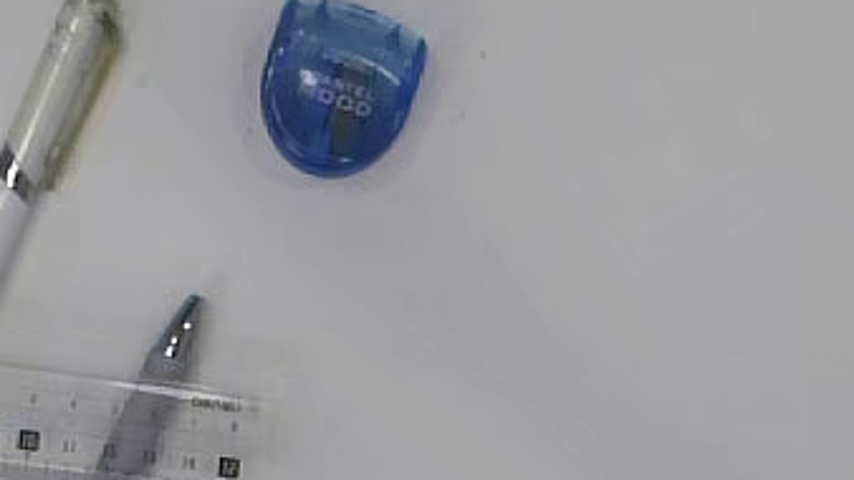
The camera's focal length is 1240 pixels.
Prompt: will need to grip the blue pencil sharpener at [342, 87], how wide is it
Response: About 3.6 cm

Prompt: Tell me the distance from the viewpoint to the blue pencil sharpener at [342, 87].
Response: About 29.0 cm

